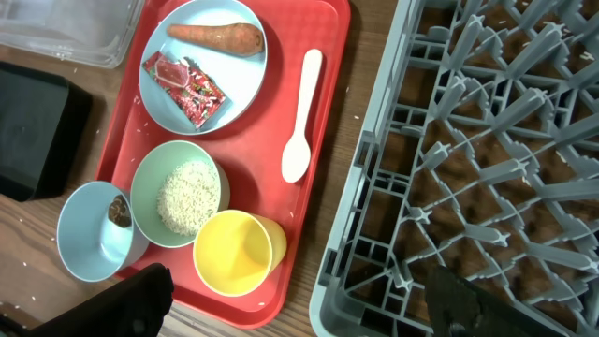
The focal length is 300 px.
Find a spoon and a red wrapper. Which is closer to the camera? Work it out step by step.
Spoon: pixel (296, 153), depth ≈ 34.3 cm
Red wrapper: pixel (183, 80), depth ≈ 40.2 cm
Comparison: 34.3 < 40.2
Closer to the camera: spoon
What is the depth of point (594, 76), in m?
0.26
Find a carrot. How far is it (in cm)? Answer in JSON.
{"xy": [236, 38], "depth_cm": 35.7}
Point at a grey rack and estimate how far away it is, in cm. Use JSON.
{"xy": [348, 314], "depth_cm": 27.4}
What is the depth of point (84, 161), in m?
0.44
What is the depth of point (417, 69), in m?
0.33
